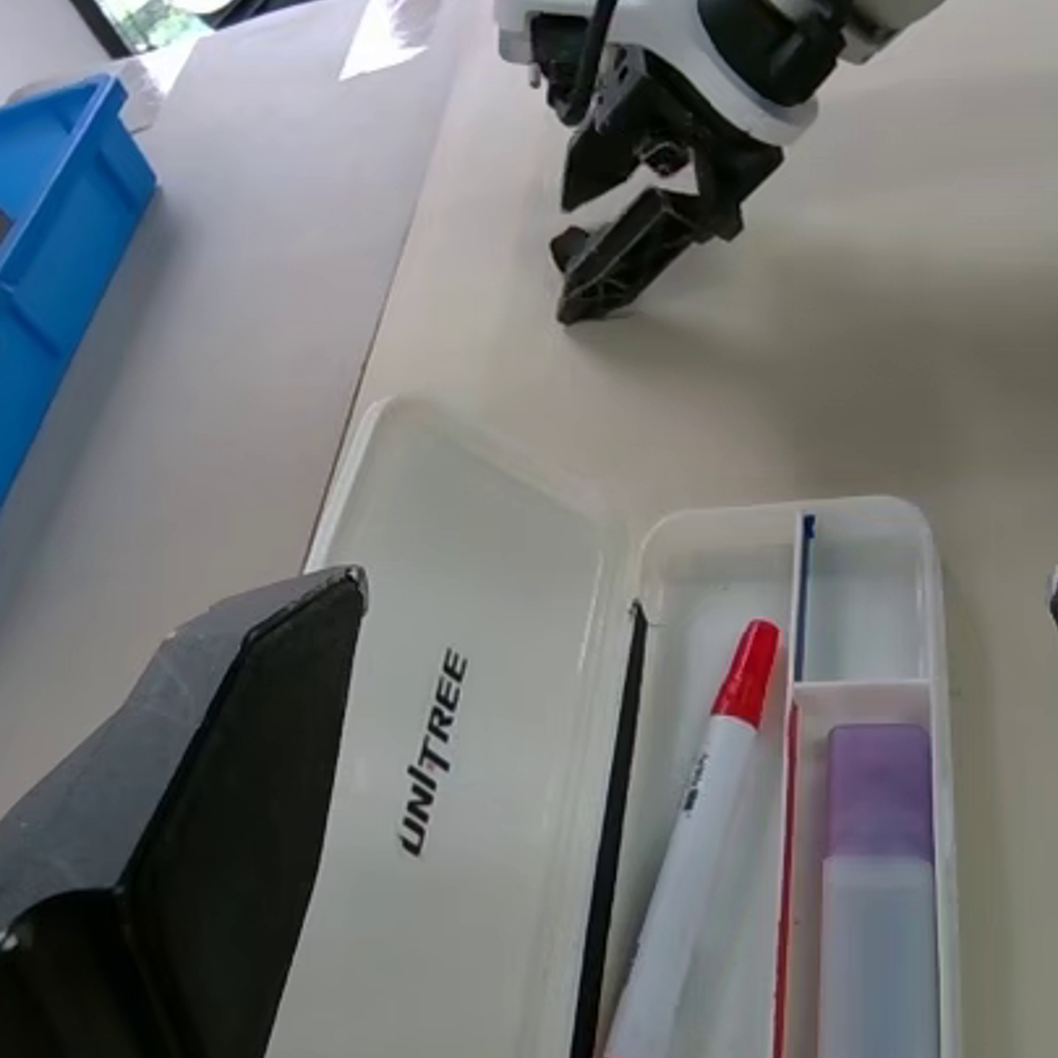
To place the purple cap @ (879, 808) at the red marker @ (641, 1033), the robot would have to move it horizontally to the left in the image.
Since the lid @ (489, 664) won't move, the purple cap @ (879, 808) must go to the left in the image to meet it.
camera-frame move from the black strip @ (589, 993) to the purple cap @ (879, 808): 7 centimetres to the right, 5 centimetres up and 0 centimetres back
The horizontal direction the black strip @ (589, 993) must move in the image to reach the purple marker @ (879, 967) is right.
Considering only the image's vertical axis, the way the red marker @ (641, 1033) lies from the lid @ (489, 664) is down.
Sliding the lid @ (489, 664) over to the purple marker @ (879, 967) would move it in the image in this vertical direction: down.
